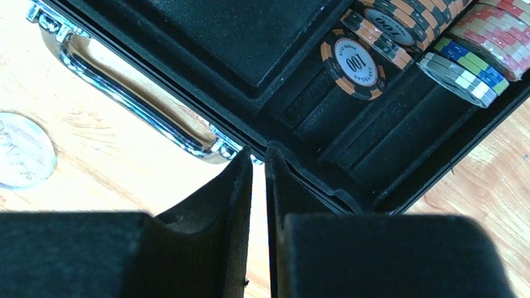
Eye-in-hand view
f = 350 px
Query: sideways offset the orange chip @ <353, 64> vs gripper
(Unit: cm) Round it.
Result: right by 4
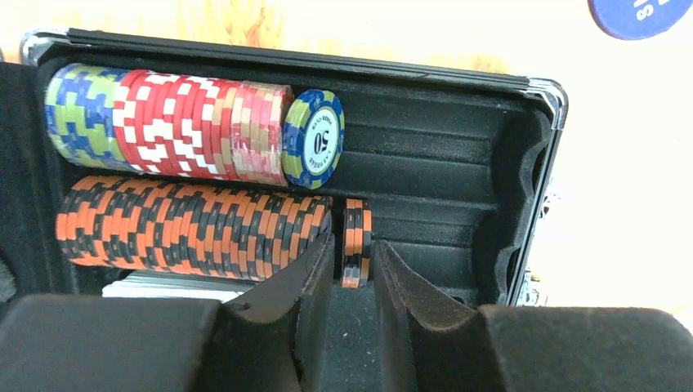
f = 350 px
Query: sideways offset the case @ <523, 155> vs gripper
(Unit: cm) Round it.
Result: right by 7
